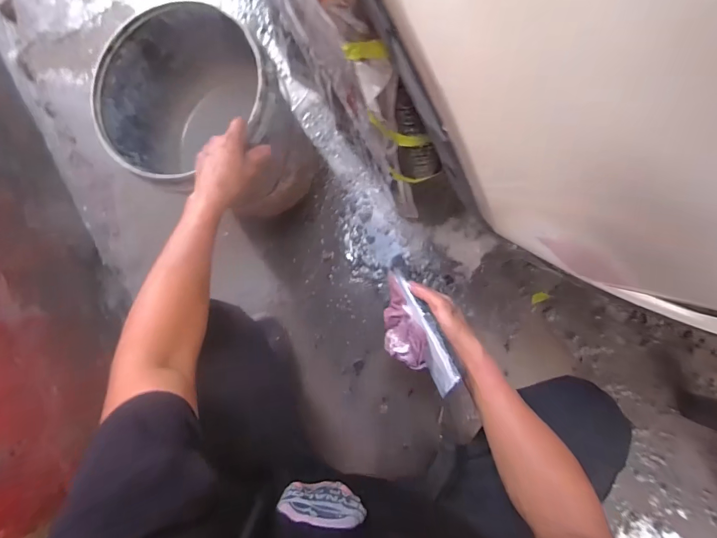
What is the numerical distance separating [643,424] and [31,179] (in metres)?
1.826

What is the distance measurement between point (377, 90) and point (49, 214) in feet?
4.256

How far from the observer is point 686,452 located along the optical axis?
29.97 inches

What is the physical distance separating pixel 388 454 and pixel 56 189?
4.580ft

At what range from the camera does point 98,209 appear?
3.317 ft

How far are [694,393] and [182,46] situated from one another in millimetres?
1218

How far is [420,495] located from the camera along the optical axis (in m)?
0.535

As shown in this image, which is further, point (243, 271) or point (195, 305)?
point (243, 271)

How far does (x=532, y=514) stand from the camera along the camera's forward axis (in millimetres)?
438

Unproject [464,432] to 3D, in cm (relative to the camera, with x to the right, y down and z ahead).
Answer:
(22.3, 34.4, 80.0)

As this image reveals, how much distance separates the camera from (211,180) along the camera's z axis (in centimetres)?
52.0

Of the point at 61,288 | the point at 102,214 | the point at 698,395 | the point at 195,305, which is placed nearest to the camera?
the point at 195,305

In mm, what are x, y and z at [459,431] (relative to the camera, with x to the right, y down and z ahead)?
(214, 345, 806)

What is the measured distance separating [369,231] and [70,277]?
97.8 cm

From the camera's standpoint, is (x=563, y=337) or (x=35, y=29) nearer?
(x=563, y=337)

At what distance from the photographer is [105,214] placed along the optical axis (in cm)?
100.6

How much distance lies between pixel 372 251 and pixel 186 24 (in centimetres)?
58.0

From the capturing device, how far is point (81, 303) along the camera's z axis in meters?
1.165

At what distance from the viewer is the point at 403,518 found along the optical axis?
0.526 m

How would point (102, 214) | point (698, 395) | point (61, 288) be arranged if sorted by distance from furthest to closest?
point (61, 288) > point (102, 214) > point (698, 395)

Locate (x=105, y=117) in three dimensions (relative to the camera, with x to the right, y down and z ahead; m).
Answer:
(-0.429, -0.256, 0.644)

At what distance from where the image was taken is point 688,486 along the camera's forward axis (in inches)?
29.80

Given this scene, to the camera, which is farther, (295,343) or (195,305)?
(295,343)
